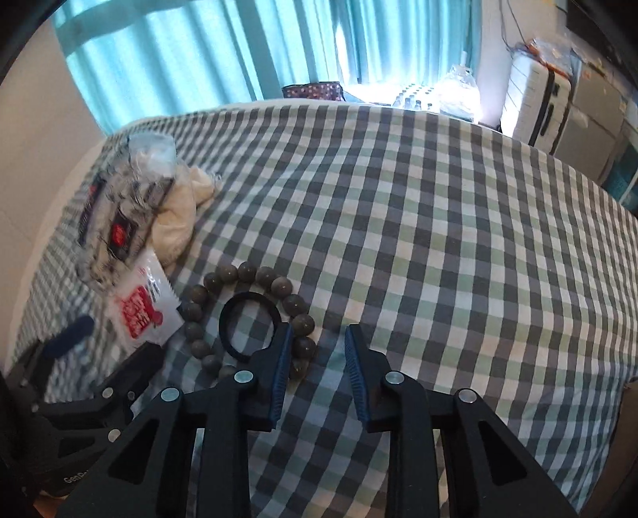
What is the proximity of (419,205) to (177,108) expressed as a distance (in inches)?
32.75

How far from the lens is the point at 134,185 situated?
12.5cm

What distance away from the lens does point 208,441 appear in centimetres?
4.6

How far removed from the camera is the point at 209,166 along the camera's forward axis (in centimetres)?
19.5

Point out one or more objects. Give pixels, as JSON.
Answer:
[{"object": "bead bracelet", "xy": [255, 315]}]

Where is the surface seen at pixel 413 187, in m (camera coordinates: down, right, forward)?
(-0.050, 0.060, 0.140)

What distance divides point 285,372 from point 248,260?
0.247 ft

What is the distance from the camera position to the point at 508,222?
11.7 cm

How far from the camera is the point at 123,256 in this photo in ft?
0.448

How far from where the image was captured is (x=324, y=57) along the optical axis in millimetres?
1122

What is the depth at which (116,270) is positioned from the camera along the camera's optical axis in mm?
138

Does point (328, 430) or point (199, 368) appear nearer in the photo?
point (328, 430)

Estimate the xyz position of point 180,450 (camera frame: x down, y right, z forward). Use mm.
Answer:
(52, -39, 47)

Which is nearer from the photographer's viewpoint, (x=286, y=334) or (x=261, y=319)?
(x=286, y=334)

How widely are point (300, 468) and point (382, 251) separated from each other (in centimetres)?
11.7

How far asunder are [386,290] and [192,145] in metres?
0.243

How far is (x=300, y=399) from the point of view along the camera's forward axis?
102mm
